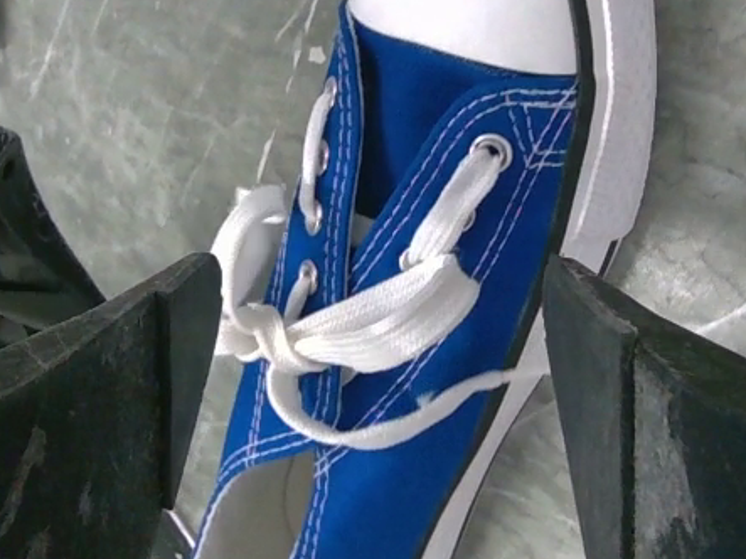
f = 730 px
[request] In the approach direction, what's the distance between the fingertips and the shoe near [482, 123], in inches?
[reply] Approximately 1.3 inches.
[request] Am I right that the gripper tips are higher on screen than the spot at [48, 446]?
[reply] Yes.
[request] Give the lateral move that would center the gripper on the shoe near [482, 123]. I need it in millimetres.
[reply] Right: 22 millimetres.
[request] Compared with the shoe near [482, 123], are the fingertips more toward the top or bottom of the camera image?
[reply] Bottom.
